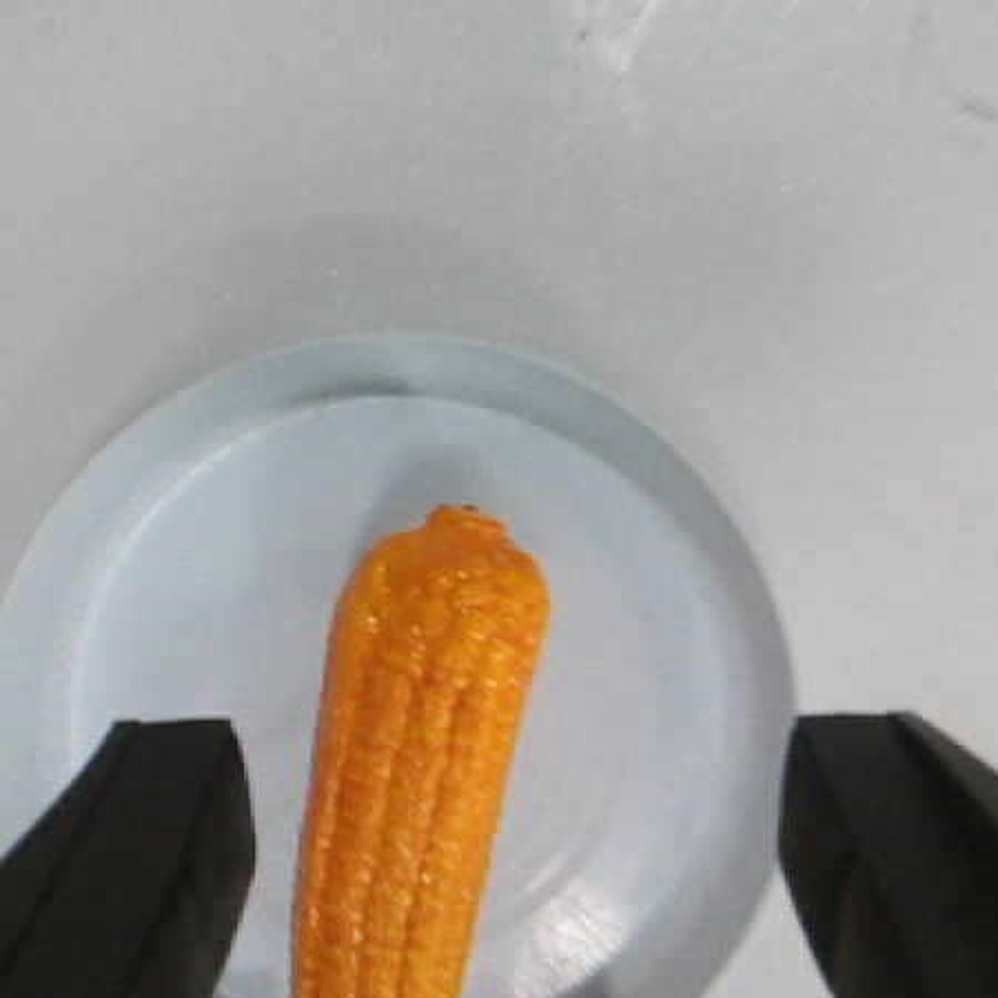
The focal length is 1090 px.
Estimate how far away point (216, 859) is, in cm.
9.9
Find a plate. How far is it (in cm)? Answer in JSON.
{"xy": [174, 588], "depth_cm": 26.3}
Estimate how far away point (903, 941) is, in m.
0.082
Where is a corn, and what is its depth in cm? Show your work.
Position in the image: (440, 619)
Edges: (313, 768), (498, 811)
Apparent size = sqrt((498 - 313)^2 + (811 - 768)^2) = 190 px
Physical size: about 3.9 cm
Depth = focal length * physical size / apparent size = 1090 * 3.9 / 190 = 22.4 cm
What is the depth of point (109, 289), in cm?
26.1
